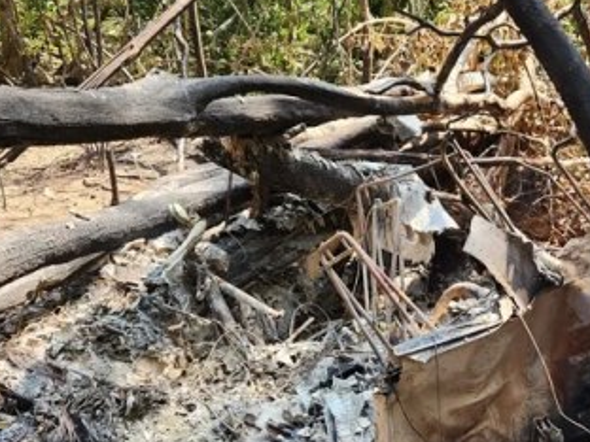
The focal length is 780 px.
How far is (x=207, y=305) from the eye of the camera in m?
4.23

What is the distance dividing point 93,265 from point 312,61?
12.6 feet

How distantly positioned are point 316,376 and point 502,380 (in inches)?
48.8

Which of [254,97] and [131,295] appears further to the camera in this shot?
[131,295]

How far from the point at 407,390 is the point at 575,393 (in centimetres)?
82

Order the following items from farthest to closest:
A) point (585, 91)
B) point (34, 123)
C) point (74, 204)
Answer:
1. point (74, 204)
2. point (34, 123)
3. point (585, 91)

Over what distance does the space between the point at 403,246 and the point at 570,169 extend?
5.24 ft

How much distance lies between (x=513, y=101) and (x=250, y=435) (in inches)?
110

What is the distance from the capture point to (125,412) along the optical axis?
3573 mm

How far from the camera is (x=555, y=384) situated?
2704mm

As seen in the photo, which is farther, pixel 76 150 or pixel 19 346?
pixel 76 150

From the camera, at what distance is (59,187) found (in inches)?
274

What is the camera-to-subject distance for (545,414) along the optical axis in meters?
2.69

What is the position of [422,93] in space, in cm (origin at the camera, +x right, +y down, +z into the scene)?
(67, -66, 405)

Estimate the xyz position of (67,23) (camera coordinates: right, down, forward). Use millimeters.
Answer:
(-2156, -1883, 8024)

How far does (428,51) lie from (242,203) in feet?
6.37

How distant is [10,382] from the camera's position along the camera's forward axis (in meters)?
3.84

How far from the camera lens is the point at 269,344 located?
4.10m

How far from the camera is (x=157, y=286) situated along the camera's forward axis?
422cm

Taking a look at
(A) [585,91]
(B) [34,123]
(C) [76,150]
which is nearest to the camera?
(A) [585,91]

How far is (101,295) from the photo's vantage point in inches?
175

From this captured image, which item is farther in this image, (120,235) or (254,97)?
(120,235)

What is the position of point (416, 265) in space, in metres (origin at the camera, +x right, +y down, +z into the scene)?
(0.68, 0.25, 4.25)
